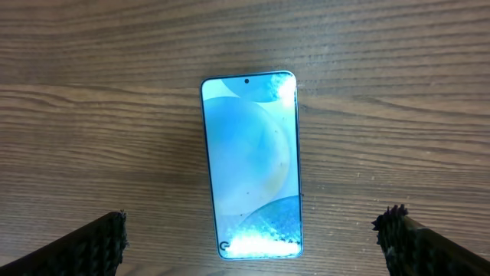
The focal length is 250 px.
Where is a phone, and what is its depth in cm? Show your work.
Pixel: (249, 103)
Opposite edges: (247, 74), (259, 258)
Size in the image = sqrt((259 - 247)^2 + (258 - 74)^2) = 184 px
Physical size ≈ 15.7 cm
Distance = focal length * physical size / size in the image = 250 * 15.7 / 184 = 21.3 cm
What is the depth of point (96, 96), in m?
0.210
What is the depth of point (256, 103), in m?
0.196
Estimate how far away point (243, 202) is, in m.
0.211
